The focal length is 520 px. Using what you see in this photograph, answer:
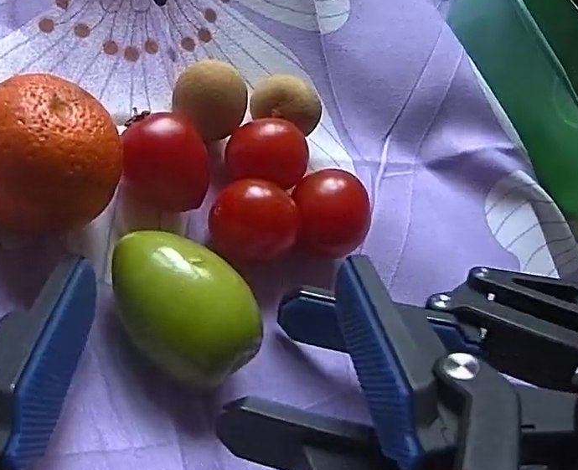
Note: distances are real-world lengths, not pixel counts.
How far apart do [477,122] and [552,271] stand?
3.33 inches

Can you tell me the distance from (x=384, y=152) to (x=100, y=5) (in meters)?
0.138

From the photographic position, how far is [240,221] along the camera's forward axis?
0.493ft

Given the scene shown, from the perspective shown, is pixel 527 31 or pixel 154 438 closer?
pixel 154 438

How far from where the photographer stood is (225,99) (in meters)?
0.166

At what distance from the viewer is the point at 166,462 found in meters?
0.115

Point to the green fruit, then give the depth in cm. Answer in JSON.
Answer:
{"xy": [187, 316], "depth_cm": 11.6}

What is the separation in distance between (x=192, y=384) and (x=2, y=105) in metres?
0.081

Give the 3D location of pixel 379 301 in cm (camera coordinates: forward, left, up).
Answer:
(10.4, -1.9, -1.4)

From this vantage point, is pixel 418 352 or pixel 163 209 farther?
pixel 163 209

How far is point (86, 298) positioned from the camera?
11.0cm

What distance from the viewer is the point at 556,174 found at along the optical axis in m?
0.266

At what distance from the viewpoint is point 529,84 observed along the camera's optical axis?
0.246 m

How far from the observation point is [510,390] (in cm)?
7.8

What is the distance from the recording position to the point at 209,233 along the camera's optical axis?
0.536ft

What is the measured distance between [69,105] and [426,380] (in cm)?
9.8

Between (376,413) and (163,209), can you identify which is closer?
(376,413)

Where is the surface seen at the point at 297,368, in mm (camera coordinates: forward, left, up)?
(158, -3, -42)
